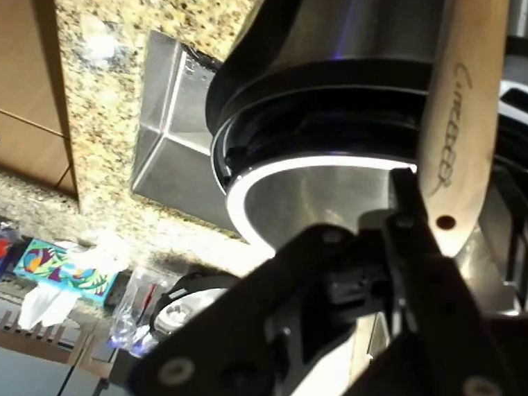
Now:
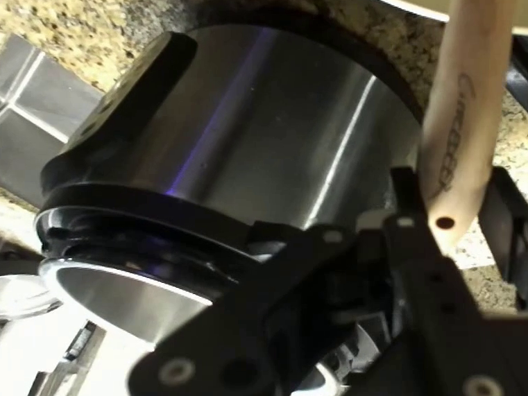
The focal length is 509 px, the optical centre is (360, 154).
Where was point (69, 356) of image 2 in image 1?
hidden
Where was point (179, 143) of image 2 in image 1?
[336, 17]
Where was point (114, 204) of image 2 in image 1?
[284, 86]
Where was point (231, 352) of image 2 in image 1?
on the gripper
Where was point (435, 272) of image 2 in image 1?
on the gripper
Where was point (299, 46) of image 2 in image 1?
out of view
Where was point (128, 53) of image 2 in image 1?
hidden
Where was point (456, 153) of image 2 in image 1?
moved
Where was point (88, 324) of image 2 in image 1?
hidden
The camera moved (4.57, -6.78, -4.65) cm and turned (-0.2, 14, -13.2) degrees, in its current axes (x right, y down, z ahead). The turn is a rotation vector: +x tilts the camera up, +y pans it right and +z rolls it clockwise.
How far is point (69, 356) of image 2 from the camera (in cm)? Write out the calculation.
Same point in image 1: hidden, so can't triangulate
Estimated depth ~ 138.0 cm
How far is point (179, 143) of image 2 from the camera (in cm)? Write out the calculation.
Same point in image 1: (336, 17)
Lens distortion: small
Without the rotation = (336, 17) rotated by (0.2, -14, 13.2) degrees = (242, -6)
Disparity in y = -6 - 143 = -149 px
Pixels from centre = -6 - 154 = -160 px
Depth = (focal length * move down - pixels from centre * move ahead) / disparity = (509 * (-6.78) - (-160) * (-4.65)) / (-149) = (-3451.02 - 744) / (-149) = -4195.02 / (-149) = 28.2 cm
